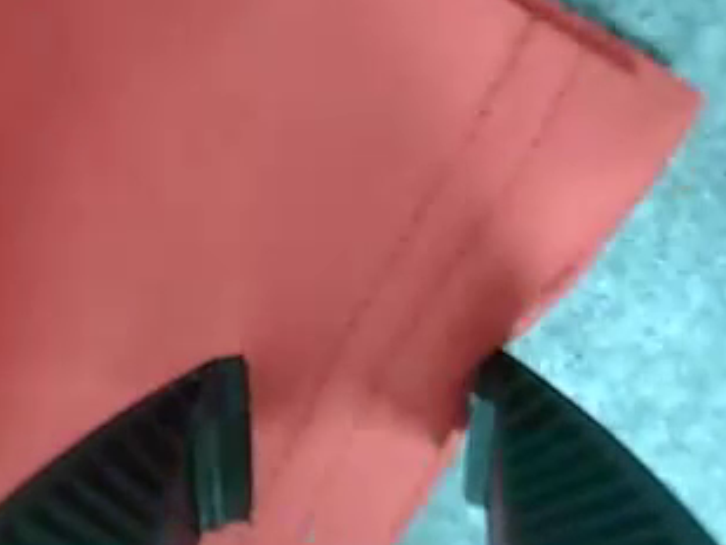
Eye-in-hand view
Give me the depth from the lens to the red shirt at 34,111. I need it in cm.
About 11.2 cm from the camera.
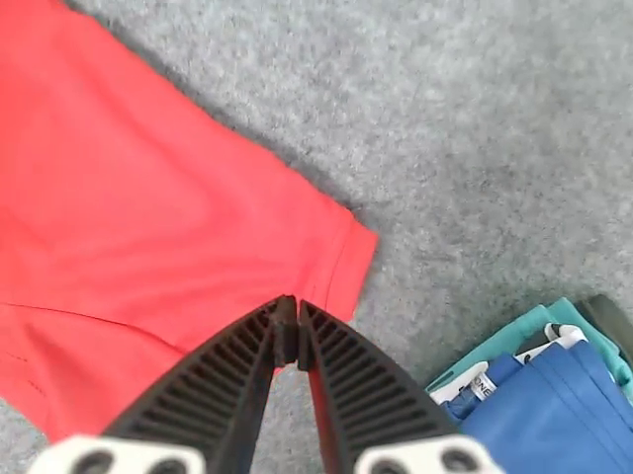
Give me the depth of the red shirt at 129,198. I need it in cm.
About 23.8 cm from the camera.
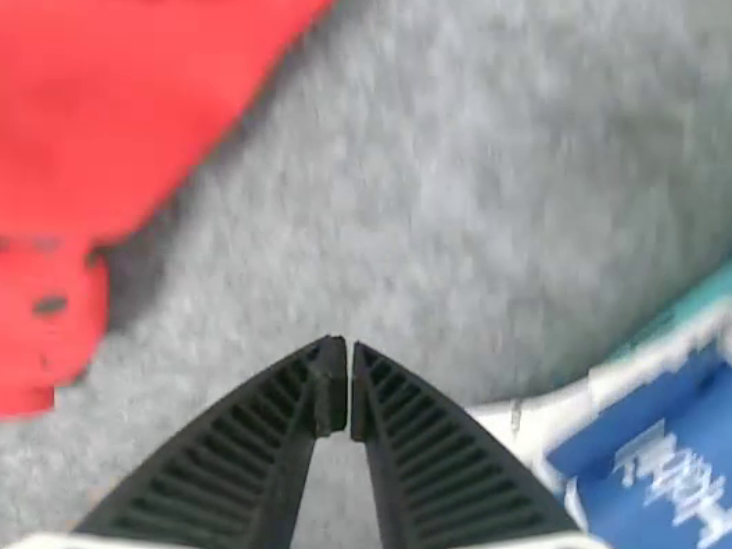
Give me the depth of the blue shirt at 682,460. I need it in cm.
About 18.7 cm from the camera.
